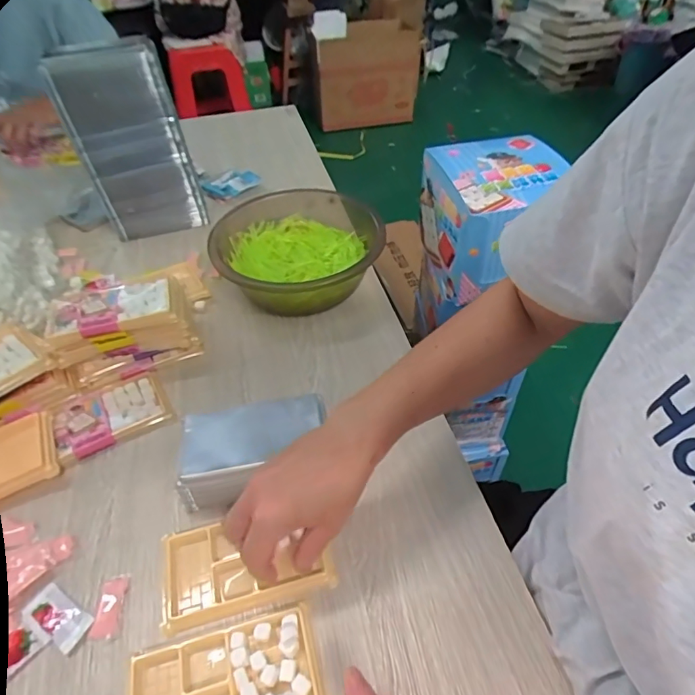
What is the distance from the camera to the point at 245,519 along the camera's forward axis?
35.2 cm

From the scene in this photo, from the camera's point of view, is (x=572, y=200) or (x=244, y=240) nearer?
(x=572, y=200)

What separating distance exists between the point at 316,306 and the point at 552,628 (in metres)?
0.41

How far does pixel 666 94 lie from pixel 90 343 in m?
0.54

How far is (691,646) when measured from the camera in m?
0.20

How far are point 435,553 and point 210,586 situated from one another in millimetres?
191

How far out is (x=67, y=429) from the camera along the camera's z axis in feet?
1.65

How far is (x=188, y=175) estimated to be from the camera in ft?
2.42

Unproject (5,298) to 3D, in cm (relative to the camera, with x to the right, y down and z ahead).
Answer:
(-41.9, -6.0, 58.6)

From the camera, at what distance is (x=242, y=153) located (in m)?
1.27

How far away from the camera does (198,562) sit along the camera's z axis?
16.15 inches

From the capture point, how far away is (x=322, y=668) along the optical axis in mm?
348

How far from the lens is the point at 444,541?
1.360 ft

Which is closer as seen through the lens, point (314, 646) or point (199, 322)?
point (314, 646)

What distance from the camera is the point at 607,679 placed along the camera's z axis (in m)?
0.31

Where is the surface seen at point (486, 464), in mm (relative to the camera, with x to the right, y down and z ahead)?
(264, 223, 913)

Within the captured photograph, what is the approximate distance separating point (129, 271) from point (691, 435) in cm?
77.1

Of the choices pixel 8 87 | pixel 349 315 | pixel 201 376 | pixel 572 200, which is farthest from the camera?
pixel 8 87

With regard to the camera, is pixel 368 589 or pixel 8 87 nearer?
pixel 368 589

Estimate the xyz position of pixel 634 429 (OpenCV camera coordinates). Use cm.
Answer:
(12.9, 3.7, 21.5)

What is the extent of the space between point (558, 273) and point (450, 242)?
0.861 ft

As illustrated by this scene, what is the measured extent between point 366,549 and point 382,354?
9.45 inches

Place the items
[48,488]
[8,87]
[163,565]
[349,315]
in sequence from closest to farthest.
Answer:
[163,565]
[48,488]
[349,315]
[8,87]
